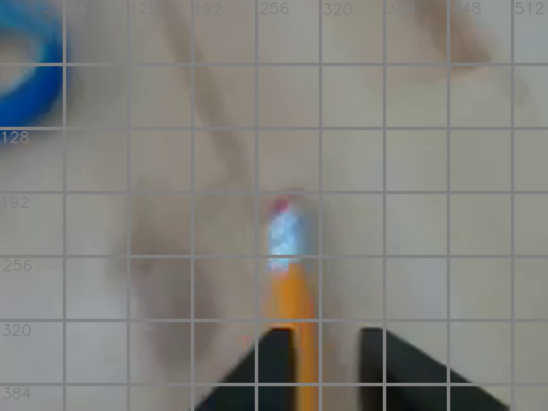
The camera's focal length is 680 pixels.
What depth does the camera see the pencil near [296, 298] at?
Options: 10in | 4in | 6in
6in
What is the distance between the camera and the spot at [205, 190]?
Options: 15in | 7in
7in
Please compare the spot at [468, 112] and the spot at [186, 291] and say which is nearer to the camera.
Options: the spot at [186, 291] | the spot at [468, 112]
the spot at [186, 291]
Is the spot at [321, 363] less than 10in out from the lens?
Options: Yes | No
Yes
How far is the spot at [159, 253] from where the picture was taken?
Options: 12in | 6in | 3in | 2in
6in
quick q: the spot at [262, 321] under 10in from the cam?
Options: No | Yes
Yes
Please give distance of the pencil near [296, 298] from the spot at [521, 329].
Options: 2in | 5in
2in
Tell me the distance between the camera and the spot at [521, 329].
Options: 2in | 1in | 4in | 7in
7in
